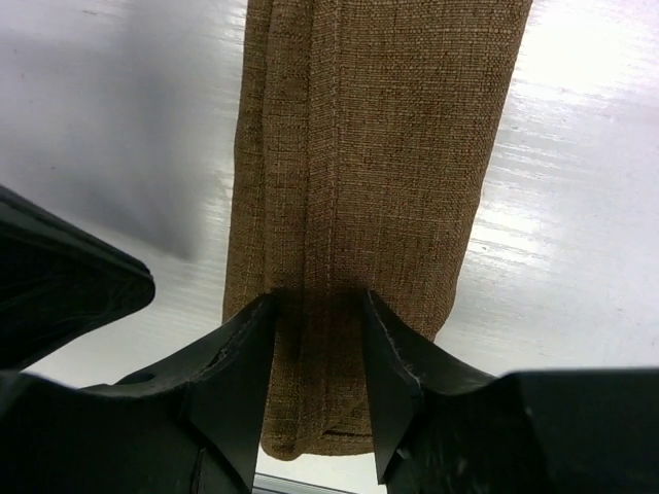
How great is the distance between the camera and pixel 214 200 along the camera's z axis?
0.169 metres

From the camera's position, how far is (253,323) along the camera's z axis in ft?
0.368

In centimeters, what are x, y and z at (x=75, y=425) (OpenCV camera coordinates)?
(-2.4, 1.7, 3.8)

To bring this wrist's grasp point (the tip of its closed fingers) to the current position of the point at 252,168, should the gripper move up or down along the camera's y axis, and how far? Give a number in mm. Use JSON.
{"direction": "up", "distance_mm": 50}

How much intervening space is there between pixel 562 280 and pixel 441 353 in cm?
11.1

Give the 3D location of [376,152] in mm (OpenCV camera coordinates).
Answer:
(16, -34, 144)

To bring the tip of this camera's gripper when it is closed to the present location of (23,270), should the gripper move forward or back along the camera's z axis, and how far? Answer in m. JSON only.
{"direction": "back", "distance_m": 0.037}

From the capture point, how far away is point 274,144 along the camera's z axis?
0.476 feet

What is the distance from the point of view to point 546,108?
14.7 centimetres

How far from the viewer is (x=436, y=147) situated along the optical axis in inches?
5.63

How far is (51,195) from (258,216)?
9.4 centimetres

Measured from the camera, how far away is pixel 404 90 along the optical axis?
0.451 ft

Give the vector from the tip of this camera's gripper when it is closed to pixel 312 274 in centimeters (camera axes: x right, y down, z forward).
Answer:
(-0.2, -1.0, 0.6)

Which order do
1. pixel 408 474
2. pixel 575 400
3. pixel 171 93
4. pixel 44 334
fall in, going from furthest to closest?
pixel 171 93 > pixel 44 334 > pixel 408 474 > pixel 575 400

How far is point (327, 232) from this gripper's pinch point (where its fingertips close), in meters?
0.026

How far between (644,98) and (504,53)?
0.189 feet

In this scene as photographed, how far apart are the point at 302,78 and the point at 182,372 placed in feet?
0.340

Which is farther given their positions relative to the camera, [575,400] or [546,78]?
[546,78]

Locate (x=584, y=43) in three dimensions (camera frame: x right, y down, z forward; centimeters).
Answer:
(8.7, -7.1, 13.8)

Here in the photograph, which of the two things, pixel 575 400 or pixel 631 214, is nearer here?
pixel 575 400

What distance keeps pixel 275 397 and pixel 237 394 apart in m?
0.090

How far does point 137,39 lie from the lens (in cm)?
14.8

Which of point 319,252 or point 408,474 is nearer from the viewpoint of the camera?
point 408,474

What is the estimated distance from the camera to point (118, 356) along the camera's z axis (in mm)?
205

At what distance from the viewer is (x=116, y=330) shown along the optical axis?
0.199 m

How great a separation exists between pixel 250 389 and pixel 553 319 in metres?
0.144

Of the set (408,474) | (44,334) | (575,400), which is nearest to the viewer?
(575,400)
